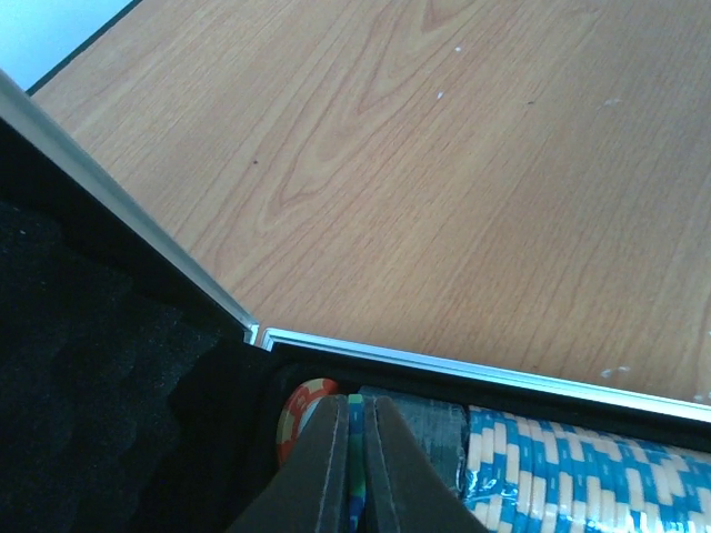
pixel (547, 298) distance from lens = 18.1 cm
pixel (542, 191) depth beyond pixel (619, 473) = 8.6 cm
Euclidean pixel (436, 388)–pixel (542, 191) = 11.2 cm
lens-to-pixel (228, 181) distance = 22.7 cm
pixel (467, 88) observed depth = 23.2 cm
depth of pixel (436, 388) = 14.6 cm
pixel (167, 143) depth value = 24.4 cm
